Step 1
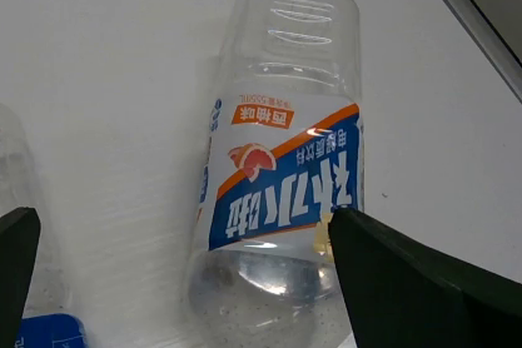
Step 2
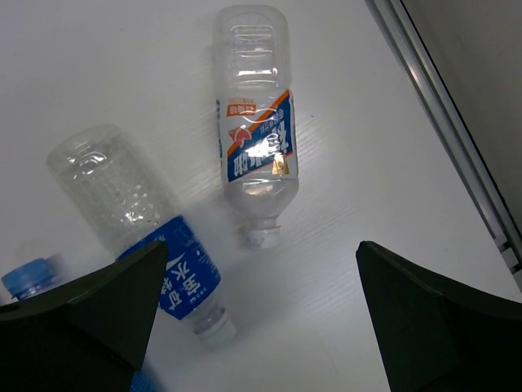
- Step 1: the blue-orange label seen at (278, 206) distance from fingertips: 4 centimetres.
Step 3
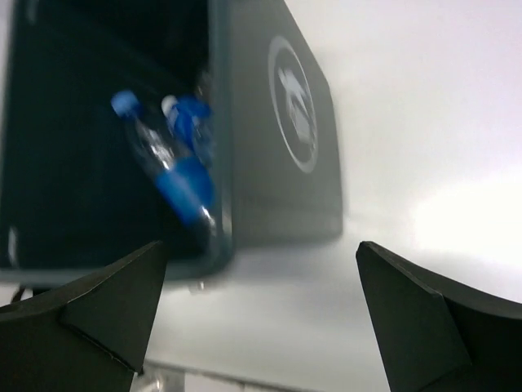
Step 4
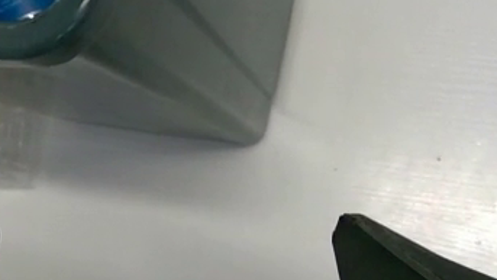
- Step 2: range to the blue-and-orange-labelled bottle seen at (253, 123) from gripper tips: 13 centimetres.
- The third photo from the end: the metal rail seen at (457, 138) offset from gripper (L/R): Right by 21 centimetres.
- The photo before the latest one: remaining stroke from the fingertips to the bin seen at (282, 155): 12 centimetres.
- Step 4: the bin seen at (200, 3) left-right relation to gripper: Right.
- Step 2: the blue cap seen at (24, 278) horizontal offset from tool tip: Left by 19 centimetres.
